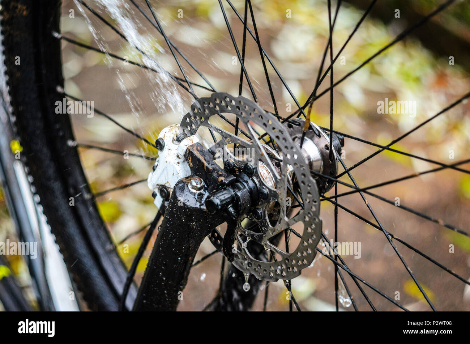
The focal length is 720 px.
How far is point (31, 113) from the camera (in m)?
0.73
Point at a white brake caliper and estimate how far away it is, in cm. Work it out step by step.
Pixel: (169, 161)
Opposite edges: (156, 206), (179, 125)
Apparent size = √((179 - 156)² + (206 - 125)²) = 84 px
Real size ≈ 6.7 cm
Distance = focal length · real size / apparent size = 720 · 6.7 / 84 = 57.4 cm
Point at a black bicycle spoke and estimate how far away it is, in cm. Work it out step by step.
Pixel: (127, 61)
Opposite edges: (55, 34), (212, 91)
Apparent size = √((212 - 55)² + (91 - 34)²) = 167 px
Real size ≈ 17.2 cm
Distance = focal length · real size / apparent size = 720 · 17.2 / 167 = 74.2 cm
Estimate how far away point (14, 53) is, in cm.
70.5
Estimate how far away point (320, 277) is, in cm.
94.9
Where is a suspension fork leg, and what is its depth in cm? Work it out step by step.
Pixel: (175, 248)
Opposite edges: (152, 309), (192, 177)
Apparent size = √((192 - 152)² + (309 - 177)²) = 138 px
Real size ≈ 11.2 cm
Distance = focal length · real size / apparent size = 720 · 11.2 / 138 = 58.4 cm
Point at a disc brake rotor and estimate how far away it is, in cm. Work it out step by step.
Pixel: (269, 183)
Opposite edges: (229, 94), (299, 273)
Apparent size = √((299 - 229)² + (273 - 94)²) = 192 px
Real size ≈ 14.2 cm
Distance = focal length · real size / apparent size = 720 · 14.2 / 192 = 53.2 cm
